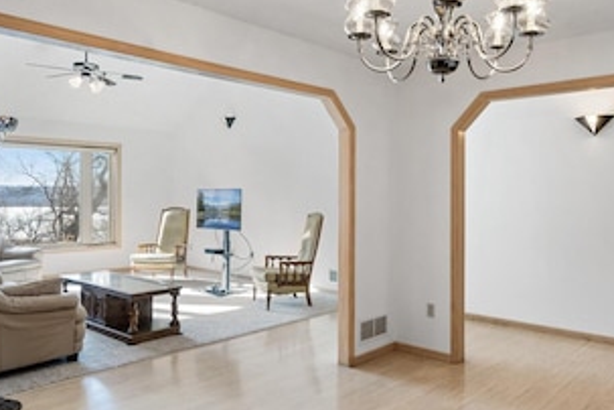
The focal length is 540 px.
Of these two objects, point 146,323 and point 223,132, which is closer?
point 146,323

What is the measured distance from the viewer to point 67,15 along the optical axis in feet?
9.83

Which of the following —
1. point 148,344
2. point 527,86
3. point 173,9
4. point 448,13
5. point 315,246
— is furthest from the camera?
point 315,246

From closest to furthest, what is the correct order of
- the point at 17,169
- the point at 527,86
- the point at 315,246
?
the point at 527,86 → the point at 315,246 → the point at 17,169

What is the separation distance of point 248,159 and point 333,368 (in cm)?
530

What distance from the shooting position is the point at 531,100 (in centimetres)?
512

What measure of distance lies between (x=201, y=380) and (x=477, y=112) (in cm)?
319

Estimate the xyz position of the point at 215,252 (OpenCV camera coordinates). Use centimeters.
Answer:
(-135, 73, 850)

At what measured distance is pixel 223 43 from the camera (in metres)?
3.75

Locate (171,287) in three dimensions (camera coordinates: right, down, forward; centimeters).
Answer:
(-134, 83, 563)

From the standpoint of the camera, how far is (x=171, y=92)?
9195 mm

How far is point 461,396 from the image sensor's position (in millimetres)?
3843

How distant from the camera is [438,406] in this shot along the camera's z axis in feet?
12.1

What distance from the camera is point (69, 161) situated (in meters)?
9.73

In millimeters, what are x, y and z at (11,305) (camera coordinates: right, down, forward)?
(-2242, 766, 4408)

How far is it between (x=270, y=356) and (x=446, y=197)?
2.15 meters

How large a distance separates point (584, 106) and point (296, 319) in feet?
12.7

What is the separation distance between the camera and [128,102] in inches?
364

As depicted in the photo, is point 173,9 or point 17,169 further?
point 17,169

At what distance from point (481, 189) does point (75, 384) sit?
172 inches

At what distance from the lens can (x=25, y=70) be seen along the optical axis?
7565 mm

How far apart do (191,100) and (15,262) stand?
380 cm

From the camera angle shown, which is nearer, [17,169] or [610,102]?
[610,102]
